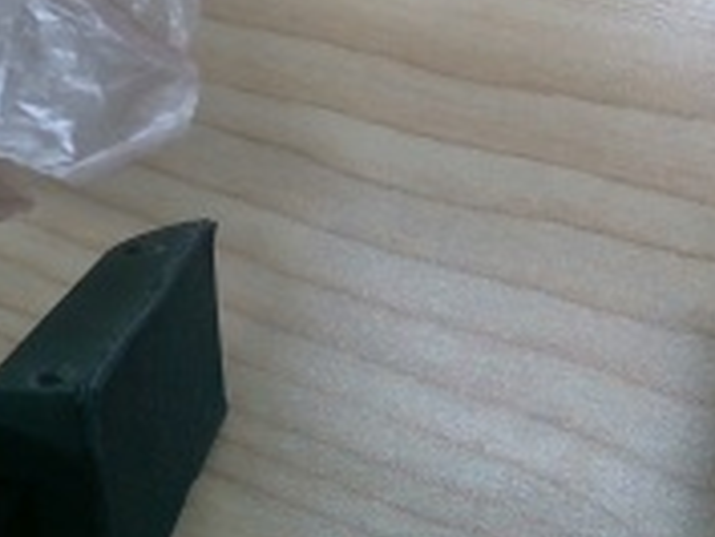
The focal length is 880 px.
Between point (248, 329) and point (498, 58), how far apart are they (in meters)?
0.056

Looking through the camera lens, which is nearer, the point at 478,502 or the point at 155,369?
the point at 155,369

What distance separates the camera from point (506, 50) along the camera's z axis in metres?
0.131

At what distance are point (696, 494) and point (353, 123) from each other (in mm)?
68

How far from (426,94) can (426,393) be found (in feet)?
0.151

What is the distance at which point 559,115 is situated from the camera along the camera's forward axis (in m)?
0.125

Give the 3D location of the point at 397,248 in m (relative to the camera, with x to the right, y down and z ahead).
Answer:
(0.006, -0.003, 0.117)

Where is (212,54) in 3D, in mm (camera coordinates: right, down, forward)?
(-22, -33, 135)

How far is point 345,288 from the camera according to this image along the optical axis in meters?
0.115

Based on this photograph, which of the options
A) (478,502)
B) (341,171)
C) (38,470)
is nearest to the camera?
(38,470)

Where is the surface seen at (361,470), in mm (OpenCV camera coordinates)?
(1, 24, 104)

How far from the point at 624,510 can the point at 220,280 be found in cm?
5.8

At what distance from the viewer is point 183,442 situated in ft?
0.272

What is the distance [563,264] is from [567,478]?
0.028 m

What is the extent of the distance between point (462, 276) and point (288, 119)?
0.036m

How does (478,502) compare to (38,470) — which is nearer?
(38,470)

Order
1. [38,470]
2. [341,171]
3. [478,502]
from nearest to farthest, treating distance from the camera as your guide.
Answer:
[38,470] → [478,502] → [341,171]

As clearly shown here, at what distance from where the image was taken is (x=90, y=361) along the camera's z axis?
0.067 m

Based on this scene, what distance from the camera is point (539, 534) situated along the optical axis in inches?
3.91

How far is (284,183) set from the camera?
0.123 meters

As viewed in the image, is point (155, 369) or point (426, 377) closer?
point (155, 369)

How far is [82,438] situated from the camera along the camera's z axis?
0.214 feet

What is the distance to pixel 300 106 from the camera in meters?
0.129
